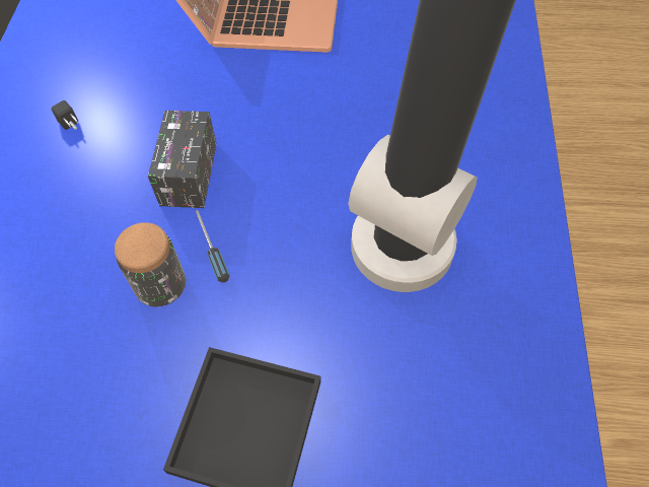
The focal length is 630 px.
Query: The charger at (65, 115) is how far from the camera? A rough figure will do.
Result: Around 96 cm.
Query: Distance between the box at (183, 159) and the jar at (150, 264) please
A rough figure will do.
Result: Roughly 19 cm.
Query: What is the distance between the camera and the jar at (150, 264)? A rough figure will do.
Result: Depth: 74 cm.
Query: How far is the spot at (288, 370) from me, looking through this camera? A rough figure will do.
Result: 76 cm, roughly.
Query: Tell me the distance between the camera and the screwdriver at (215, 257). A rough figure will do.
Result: I'd say 85 cm.
